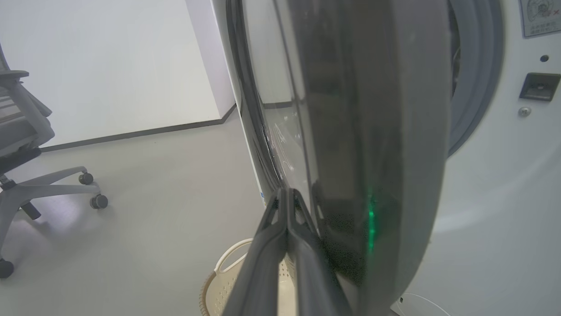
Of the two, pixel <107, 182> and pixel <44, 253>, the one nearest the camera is pixel <44, 253>.
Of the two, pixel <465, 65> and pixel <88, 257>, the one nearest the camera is pixel <465, 65>.
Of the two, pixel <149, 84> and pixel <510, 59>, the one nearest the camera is pixel <510, 59>.
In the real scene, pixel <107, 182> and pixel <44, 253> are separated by 22.4 inches, point to point.
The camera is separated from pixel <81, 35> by 67.5 inches.
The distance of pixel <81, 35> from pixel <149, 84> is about 22.9 inches.
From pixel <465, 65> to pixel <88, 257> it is 46.2 inches.
